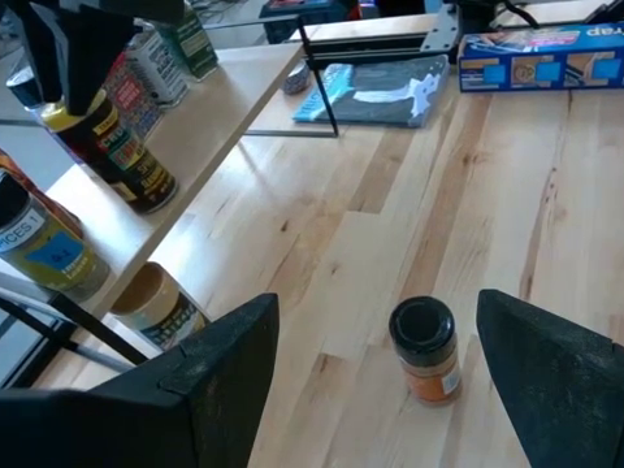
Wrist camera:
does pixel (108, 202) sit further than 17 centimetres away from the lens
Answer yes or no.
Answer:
yes
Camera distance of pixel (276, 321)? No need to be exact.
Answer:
From where the picture was taken, pixel (276, 321) is about 11 centimetres away.
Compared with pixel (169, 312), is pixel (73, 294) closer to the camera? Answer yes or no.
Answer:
yes
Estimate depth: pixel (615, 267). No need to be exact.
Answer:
In camera coordinates, pixel (615, 267) has a depth of 37 centimetres.
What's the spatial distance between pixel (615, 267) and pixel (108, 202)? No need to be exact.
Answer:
Taking depth into account, pixel (615, 267) and pixel (108, 202) are 48 centimetres apart.
